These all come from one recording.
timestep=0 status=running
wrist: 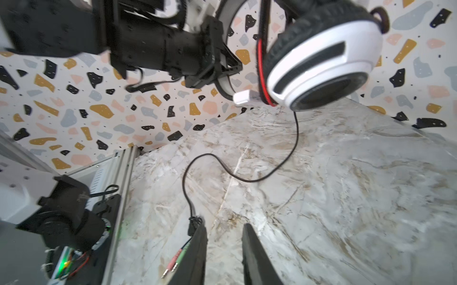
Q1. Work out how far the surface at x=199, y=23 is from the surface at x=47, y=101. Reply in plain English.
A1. The distance separating the surface at x=199, y=23 and the surface at x=47, y=101 is roughly 53.0cm.

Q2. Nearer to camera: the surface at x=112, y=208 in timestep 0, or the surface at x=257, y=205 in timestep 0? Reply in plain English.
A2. In the comparison between the surface at x=112, y=208 in timestep 0 and the surface at x=257, y=205 in timestep 0, the closer to the camera is the surface at x=257, y=205 in timestep 0.

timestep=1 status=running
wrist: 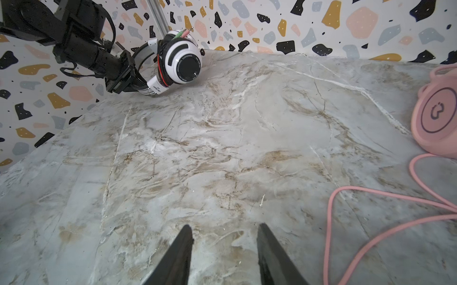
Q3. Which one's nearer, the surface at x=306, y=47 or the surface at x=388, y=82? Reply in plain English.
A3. Checking the surface at x=306, y=47 against the surface at x=388, y=82, the one with less depth is the surface at x=388, y=82.

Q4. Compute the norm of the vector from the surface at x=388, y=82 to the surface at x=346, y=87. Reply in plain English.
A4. The vector from the surface at x=388, y=82 to the surface at x=346, y=87 has a length of 7.0cm.

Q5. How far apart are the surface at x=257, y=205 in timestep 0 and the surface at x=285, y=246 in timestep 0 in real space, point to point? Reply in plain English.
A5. Going straight from the surface at x=257, y=205 in timestep 0 to the surface at x=285, y=246 in timestep 0 covers 8.1cm.

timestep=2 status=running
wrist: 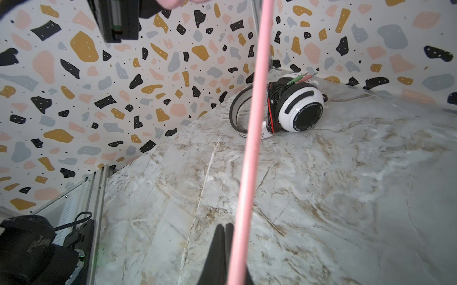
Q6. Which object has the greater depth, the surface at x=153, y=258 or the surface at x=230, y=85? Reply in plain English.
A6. In this photo, of the surface at x=153, y=258 and the surface at x=230, y=85, the more distant one is the surface at x=230, y=85.

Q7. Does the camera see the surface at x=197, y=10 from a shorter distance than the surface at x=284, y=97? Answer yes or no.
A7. No.

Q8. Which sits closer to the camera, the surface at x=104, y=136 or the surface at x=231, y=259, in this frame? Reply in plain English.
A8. Of the surface at x=231, y=259 and the surface at x=104, y=136, the one nearer the lens is the surface at x=231, y=259.

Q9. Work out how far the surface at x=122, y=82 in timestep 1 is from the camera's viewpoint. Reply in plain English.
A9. From the lens, the surface at x=122, y=82 in timestep 1 is about 42.6cm away.

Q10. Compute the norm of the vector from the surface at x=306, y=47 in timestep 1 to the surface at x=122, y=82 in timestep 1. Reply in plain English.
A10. The direct distance between the surface at x=306, y=47 in timestep 1 and the surface at x=122, y=82 in timestep 1 works out to 51.7cm.

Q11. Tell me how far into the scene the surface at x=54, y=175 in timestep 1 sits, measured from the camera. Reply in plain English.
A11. From the lens, the surface at x=54, y=175 in timestep 1 is about 36.8cm away.

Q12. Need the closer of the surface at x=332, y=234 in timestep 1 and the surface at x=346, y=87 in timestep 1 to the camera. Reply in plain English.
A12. Of the surface at x=332, y=234 in timestep 1 and the surface at x=346, y=87 in timestep 1, the camera is closer to the surface at x=332, y=234 in timestep 1.

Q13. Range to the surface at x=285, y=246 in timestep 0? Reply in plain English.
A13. From where the picture was taken, the surface at x=285, y=246 in timestep 0 is about 26.7cm away.

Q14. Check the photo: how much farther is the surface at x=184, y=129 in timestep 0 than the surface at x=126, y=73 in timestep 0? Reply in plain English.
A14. The difference in camera distance, the surface at x=184, y=129 in timestep 0 minus the surface at x=126, y=73 in timestep 0, is 43.3cm.

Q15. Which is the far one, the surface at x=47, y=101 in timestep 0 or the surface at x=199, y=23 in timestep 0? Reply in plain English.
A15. Of the surface at x=47, y=101 in timestep 0 and the surface at x=199, y=23 in timestep 0, the more remote from the camera is the surface at x=47, y=101 in timestep 0.

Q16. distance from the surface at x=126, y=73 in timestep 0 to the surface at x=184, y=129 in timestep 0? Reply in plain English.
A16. The distance of the surface at x=126, y=73 in timestep 0 from the surface at x=184, y=129 in timestep 0 is about 43.7cm.

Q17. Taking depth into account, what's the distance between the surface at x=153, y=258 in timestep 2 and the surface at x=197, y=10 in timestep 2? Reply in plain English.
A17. The segment joining the surface at x=153, y=258 in timestep 2 and the surface at x=197, y=10 in timestep 2 has a length of 62.5cm.

